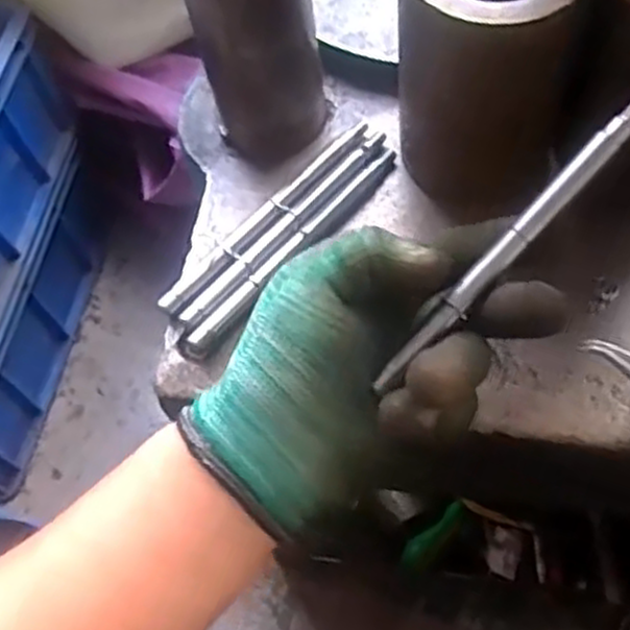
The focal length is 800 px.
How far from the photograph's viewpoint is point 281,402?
1.006ft

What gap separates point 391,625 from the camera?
761 millimetres

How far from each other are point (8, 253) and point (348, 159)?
46.6 cm

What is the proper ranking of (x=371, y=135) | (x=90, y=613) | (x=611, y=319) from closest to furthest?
(x=90, y=613), (x=611, y=319), (x=371, y=135)

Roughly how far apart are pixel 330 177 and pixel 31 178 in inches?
18.63

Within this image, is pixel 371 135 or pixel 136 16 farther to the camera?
pixel 136 16

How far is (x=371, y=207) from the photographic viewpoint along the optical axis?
1.548ft

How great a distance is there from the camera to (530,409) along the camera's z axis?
1.327 ft

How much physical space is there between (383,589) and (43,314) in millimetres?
462

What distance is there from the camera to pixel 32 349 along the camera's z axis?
891mm

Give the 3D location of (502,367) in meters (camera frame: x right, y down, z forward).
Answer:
(0.099, 0.028, 0.417)

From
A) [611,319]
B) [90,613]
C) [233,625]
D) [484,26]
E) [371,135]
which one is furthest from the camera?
[233,625]

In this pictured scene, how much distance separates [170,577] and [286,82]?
0.276 m

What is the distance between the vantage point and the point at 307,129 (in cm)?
49.9

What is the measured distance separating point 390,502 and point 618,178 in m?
0.418

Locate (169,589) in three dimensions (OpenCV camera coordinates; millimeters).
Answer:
(-56, 106, 309)

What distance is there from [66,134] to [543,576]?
26.20 inches

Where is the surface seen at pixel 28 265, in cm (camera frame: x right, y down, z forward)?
(-28.6, -4.8, 84.5)

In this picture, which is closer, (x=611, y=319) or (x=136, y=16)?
(x=611, y=319)

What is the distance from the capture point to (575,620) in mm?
729

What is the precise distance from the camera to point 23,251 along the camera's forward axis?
0.836 m

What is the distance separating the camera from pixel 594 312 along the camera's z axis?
1.399ft

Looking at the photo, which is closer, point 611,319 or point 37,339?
point 611,319
